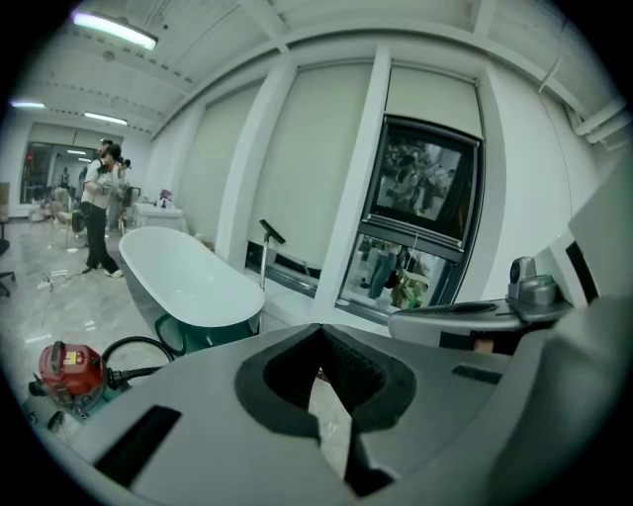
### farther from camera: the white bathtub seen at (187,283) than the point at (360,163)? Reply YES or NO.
YES

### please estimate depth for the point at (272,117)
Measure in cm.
About 101.9 cm

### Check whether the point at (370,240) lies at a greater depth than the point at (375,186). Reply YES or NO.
YES

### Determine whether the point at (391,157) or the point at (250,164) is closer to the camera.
The point at (391,157)

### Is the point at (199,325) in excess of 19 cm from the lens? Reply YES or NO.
YES

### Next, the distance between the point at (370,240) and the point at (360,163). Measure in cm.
About 58.4 cm

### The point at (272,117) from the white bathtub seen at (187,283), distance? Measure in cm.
About 164.2 cm

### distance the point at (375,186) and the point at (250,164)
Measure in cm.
About 97.1 cm

